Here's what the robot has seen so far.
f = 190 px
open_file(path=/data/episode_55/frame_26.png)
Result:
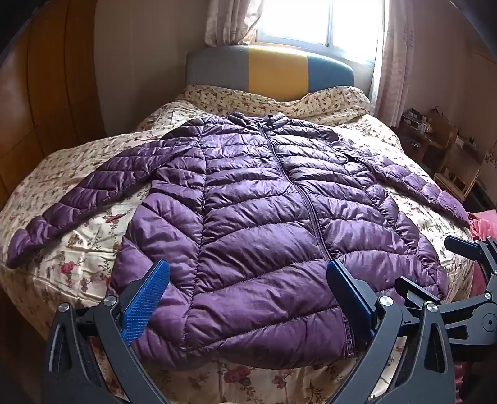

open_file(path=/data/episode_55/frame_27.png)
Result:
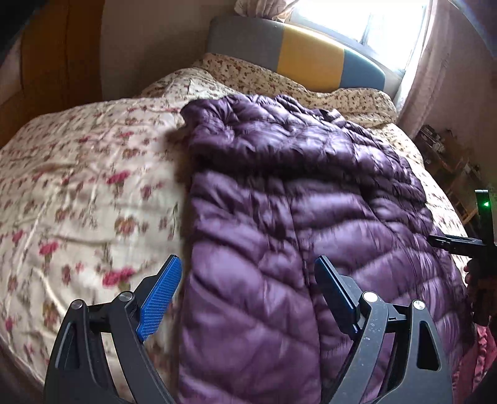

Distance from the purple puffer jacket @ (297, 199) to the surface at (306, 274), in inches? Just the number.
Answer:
3.2
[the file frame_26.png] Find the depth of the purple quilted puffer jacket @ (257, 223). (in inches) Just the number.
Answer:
8.8
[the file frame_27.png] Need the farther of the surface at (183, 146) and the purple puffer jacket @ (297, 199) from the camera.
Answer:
surface at (183, 146)
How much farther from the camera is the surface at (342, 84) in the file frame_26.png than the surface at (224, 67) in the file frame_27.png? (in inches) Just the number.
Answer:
9.4
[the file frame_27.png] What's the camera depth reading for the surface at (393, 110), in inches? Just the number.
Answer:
33.3
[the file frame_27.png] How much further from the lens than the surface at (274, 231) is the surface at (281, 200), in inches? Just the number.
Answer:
1.0
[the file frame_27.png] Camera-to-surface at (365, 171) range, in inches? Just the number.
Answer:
9.4
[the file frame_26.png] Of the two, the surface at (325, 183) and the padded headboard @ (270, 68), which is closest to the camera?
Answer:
surface at (325, 183)
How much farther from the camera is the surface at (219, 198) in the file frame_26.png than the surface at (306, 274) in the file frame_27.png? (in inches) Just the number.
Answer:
4.6
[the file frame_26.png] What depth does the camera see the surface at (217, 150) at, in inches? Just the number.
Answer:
14.6
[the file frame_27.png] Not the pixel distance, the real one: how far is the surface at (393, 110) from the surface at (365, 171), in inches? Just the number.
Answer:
44.0
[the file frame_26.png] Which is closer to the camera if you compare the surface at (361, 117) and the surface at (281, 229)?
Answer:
surface at (281, 229)
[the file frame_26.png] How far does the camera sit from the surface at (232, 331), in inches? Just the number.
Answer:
5.2
